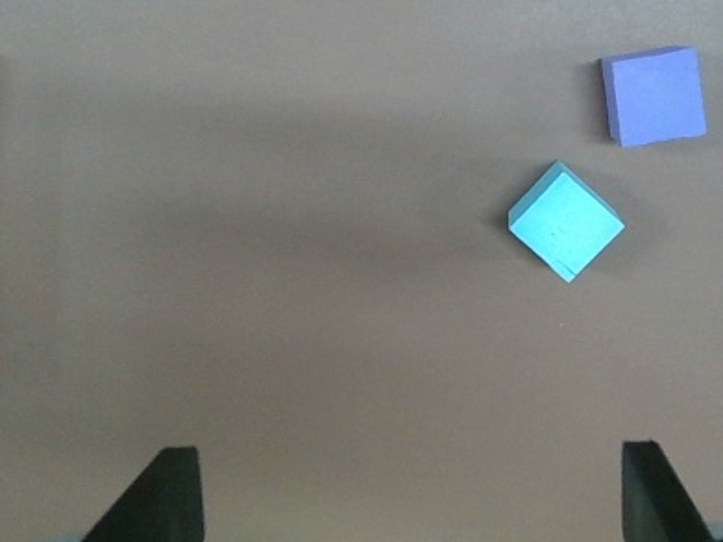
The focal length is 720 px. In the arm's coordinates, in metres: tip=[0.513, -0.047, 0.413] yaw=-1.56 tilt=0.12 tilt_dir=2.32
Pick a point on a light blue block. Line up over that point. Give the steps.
Light blue block: at (561, 217)
Going straight down, the gripper lands at: (489, 163)
Error right in the image: about 0.054 m
Error up in the image: about -0.031 m
Image right, in the arm's axes = (cos(yaw), sin(yaw)) = (cos(-1.56), sin(-1.56)) = (0.011, -1.000)
Image up, in the arm's axes = (-sin(yaw), cos(yaw)) = (1.000, 0.011)
Move = error right * image right + error up * image up = 0.054 * (0.011, -1.000) + (-0.031) * (1.000, 0.011) = (-0.030, -0.054) m
New position = tip + move = (0.513, -0.047) + (-0.030, -0.054) = (0.483, -0.101) m
Length of the move = sqrt((-0.030)^2 + (-0.054)^2) = 0.062 m
Lined up to begin with (within 0.02 m)? 0.062 >= 0.02, so no
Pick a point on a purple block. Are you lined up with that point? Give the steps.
Purple block: at (651, 86)
Going straight down, the gripper lands at: (489, 163)
Error right in the image: about 0.115 m
Error up in the image: about 0.064 m
Image right, in the arm's axes = (cos(yaw), sin(yaw)) = (cos(-1.56), sin(-1.56)) = (0.011, -1.000)
Image up, in the arm's axes = (-sin(yaw), cos(yaw)) = (1.000, 0.011)
Move = error right * image right + error up * image up = 0.115 * (0.011, -1.000) + 0.064 * (1.000, 0.011) = (0.065, -0.114) m
New position = tip + move = (0.513, -0.047) + (0.065, -0.114) = (0.578, -0.161) m
Length of the move = sqrt(0.065^2 + (-0.114)^2) = 0.131 m
Lined up (within 0.02 m)? 0.131 >= 0.02, so no
